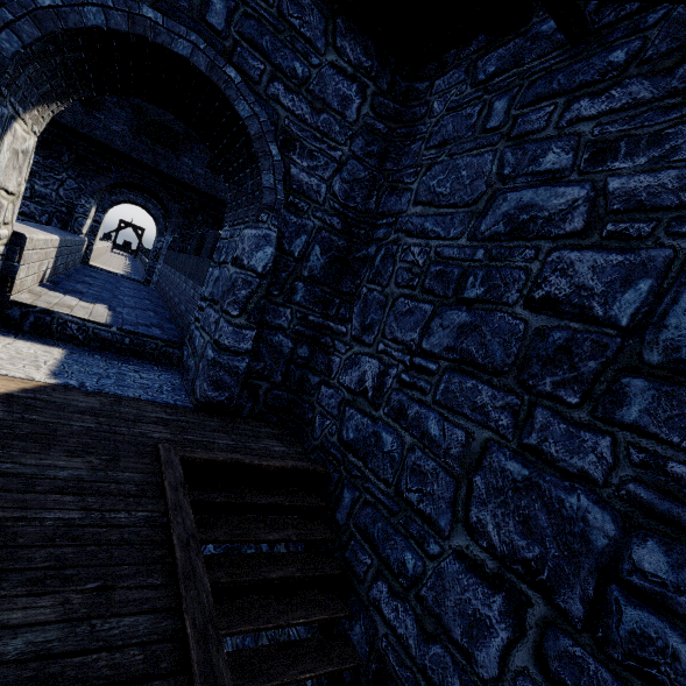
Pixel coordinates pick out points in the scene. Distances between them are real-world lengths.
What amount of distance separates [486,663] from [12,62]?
6.81 m

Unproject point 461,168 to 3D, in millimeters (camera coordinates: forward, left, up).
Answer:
(4489, -1395, 2055)

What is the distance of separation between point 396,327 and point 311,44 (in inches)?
155

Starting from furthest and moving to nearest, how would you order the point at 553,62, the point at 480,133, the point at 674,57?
the point at 480,133, the point at 553,62, the point at 674,57

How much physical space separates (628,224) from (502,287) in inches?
40.0

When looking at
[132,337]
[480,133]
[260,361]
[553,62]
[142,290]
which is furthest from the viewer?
[142,290]

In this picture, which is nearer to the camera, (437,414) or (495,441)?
(495,441)

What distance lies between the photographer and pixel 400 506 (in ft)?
12.5

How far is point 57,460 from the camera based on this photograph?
3049mm

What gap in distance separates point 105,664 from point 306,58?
6324 millimetres

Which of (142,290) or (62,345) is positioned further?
(142,290)

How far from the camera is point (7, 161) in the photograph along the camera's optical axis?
447cm

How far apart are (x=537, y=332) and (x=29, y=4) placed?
18.6 feet

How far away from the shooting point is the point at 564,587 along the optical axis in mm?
2501

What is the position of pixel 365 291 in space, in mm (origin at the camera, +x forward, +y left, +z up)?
(5437, -313, 736)

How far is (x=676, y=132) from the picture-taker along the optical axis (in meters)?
2.76

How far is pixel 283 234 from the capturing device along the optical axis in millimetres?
5454

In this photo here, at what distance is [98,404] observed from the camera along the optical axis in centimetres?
432

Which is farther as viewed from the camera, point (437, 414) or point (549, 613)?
point (437, 414)

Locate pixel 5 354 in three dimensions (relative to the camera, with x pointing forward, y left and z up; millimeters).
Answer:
(4751, 4399, -157)

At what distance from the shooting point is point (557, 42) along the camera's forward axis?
386 cm

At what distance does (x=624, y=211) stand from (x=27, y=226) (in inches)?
384

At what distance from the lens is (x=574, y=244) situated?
10.2 ft
